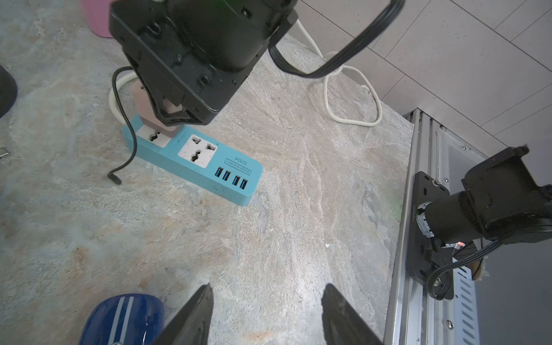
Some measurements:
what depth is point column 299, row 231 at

approximately 9.8 inches

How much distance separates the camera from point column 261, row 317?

approximately 7.6 inches

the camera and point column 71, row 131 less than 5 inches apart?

nope

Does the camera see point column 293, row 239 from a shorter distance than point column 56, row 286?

nope

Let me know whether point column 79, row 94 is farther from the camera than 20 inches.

nope

